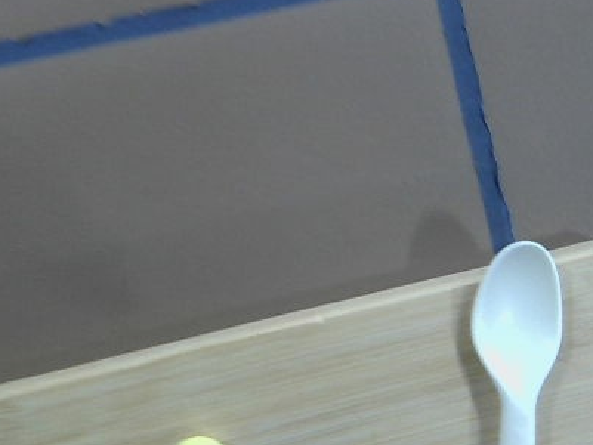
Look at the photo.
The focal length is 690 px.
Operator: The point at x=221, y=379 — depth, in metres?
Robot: 0.252 m
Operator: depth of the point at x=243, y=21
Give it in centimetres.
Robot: 26.4 cm
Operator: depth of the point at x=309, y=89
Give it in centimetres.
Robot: 26.8 cm
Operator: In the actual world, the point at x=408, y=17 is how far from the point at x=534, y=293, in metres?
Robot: 0.117 m
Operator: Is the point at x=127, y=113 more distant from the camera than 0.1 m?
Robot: Yep
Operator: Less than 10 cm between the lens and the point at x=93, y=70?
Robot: Nope
